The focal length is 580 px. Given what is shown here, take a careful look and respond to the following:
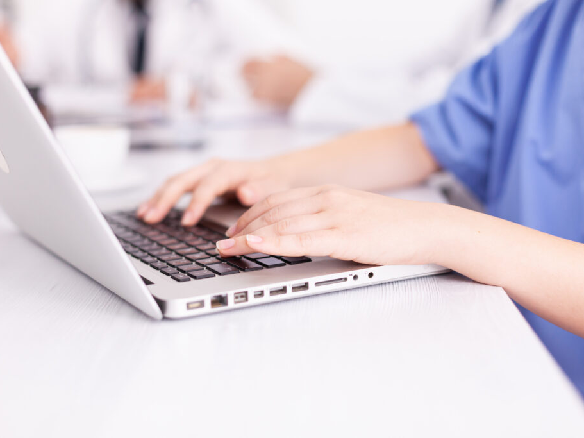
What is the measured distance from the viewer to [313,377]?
297 mm

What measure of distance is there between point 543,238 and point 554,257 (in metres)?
0.02

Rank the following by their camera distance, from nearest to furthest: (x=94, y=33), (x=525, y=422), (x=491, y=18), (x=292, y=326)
(x=525, y=422), (x=292, y=326), (x=491, y=18), (x=94, y=33)

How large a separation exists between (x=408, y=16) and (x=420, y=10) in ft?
0.25

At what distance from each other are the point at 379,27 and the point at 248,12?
69cm

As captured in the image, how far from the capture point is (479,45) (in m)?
1.57

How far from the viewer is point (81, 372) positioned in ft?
1.00

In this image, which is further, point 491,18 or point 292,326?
point 491,18

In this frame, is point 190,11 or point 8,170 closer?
point 8,170

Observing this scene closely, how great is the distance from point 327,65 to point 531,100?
1.68m

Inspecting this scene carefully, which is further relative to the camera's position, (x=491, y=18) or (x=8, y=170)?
(x=491, y=18)

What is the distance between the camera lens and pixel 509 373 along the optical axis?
0.98ft

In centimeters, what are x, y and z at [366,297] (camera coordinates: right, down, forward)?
(5, 5, 39)

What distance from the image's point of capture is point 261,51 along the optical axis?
8.70 feet

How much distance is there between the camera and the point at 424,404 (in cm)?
27

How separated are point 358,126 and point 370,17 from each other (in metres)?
1.94

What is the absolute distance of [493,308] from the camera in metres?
0.38

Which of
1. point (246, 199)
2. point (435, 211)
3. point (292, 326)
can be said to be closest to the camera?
point (292, 326)

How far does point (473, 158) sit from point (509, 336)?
21.0 inches

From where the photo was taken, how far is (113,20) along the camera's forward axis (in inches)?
129

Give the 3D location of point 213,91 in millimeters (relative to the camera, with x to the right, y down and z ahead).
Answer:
(-286, -463, 2085)

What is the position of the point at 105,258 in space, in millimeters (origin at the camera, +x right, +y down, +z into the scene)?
(-116, 25, 359)

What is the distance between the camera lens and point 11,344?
1.11ft
